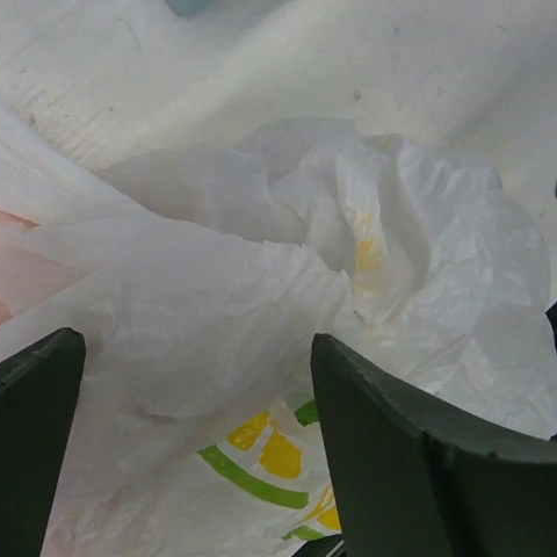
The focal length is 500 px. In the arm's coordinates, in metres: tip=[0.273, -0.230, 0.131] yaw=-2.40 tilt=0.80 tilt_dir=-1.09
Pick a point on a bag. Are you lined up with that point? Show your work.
Bag: at (233, 290)
Where the gripper would land if it went straight down: (194, 341)
Error right in the image ≈ 0.011 m
Error up in the image ≈ 0.015 m
Image right, in the arm's axes = (cos(yaw), sin(yaw)) = (cos(-2.40), sin(-2.40)) = (-0.737, -0.675)
Image up, in the arm's axes = (-sin(yaw), cos(yaw)) = (0.675, -0.737)
Move = error right × image right + error up × image up = 0.011 × (-0.737, -0.675) + 0.015 × (0.675, -0.737) = (0.002, -0.018) m
Target = tip + move = (0.273, -0.230) + (0.002, -0.018) = (0.275, -0.248) m
Length of the move = √(0.002² + (-0.018)²) = 0.018 m
Lined up (within 0.02 m)? 0.018 < 0.02, so yes
